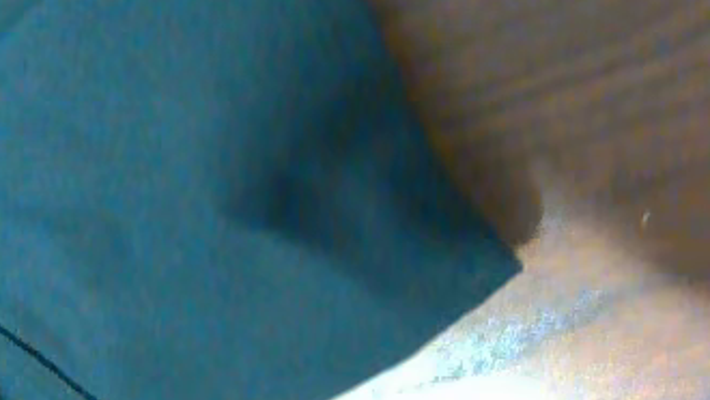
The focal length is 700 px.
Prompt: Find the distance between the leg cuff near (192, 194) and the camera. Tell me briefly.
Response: Its depth is about 16.1 centimetres.

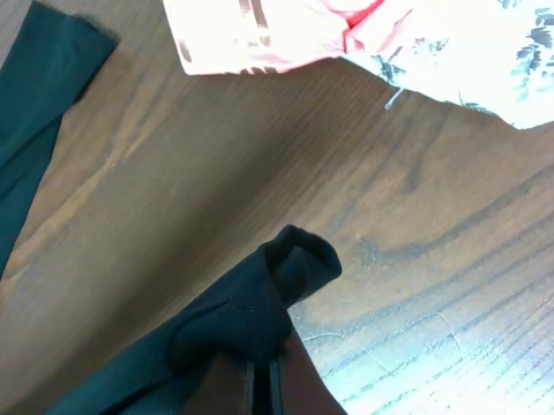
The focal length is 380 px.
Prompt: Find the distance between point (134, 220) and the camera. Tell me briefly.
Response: Its depth is about 31.0 centimetres.

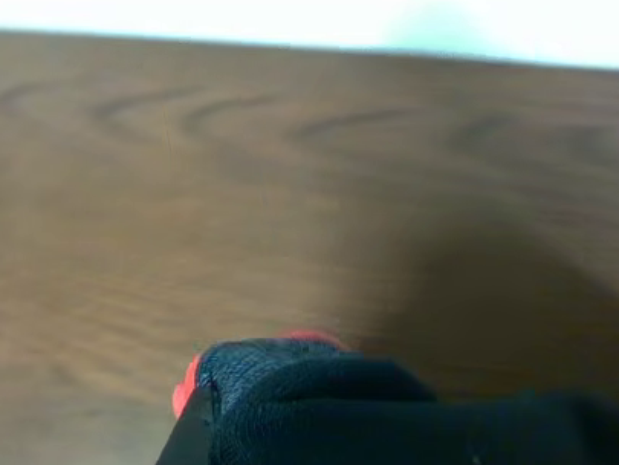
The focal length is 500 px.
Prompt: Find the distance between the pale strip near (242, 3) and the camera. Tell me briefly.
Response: Its depth is about 44.6 centimetres.

